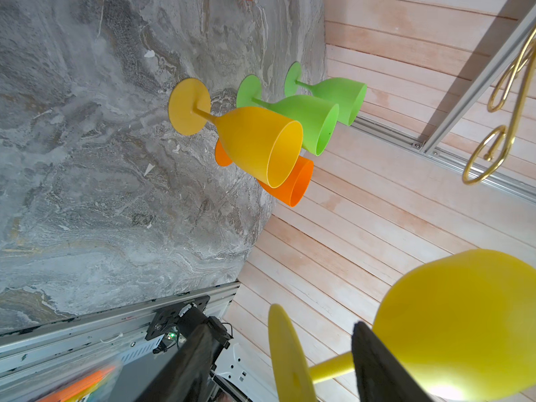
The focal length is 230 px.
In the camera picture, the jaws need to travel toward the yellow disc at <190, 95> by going up.
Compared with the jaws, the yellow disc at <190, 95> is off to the left.
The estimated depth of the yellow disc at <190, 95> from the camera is 12.2 inches.
